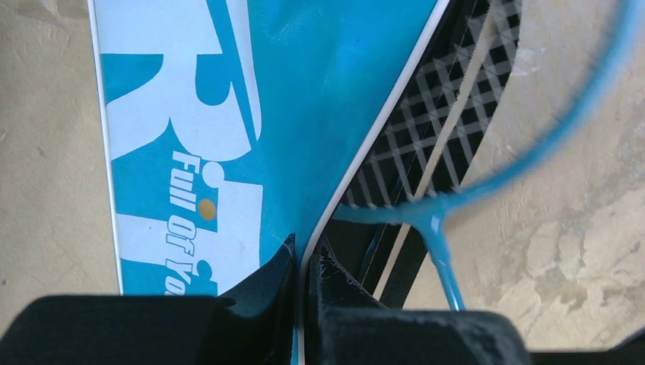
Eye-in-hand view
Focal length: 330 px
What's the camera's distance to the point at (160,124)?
0.201 metres
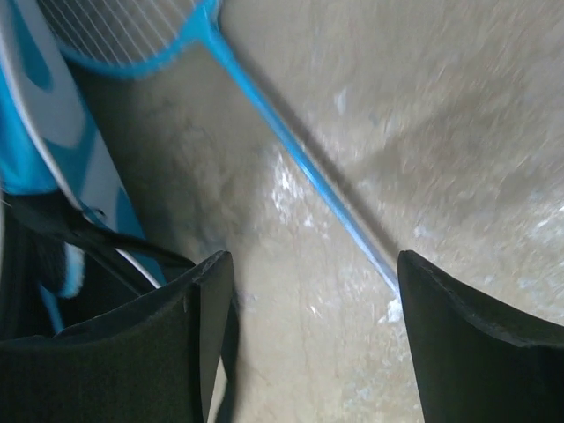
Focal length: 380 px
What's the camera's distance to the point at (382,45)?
0.165 metres
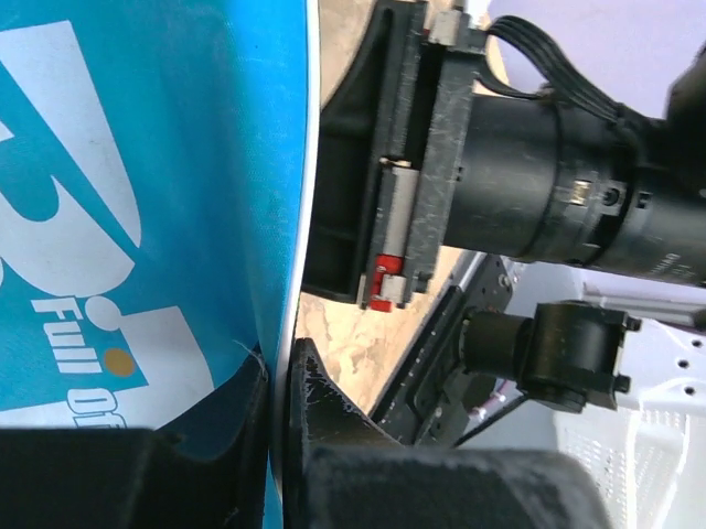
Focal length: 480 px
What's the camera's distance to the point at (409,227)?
0.151 metres
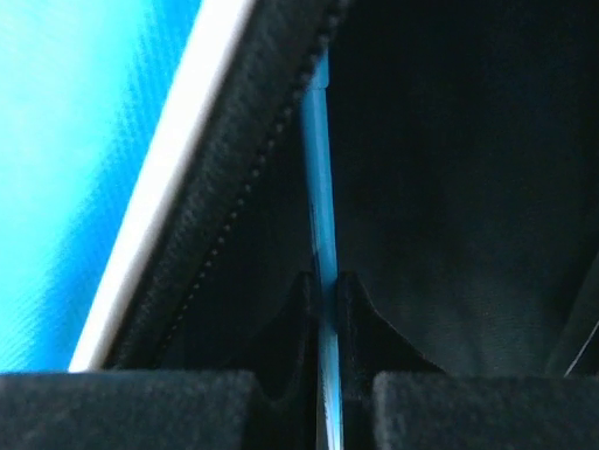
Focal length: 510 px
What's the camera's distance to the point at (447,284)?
0.202 metres
